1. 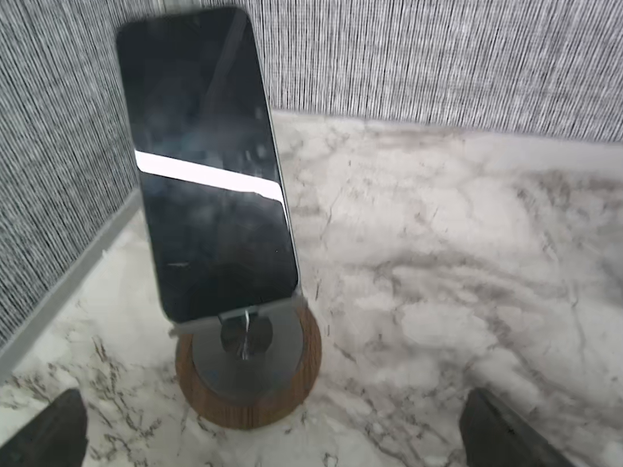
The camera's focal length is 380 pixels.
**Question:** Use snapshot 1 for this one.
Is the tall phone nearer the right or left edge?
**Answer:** left

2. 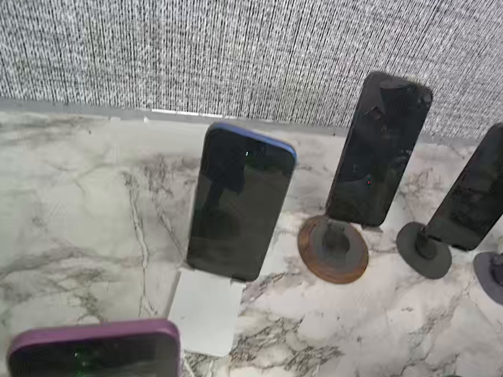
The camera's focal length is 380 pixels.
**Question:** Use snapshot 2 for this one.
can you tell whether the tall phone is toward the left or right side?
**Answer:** right

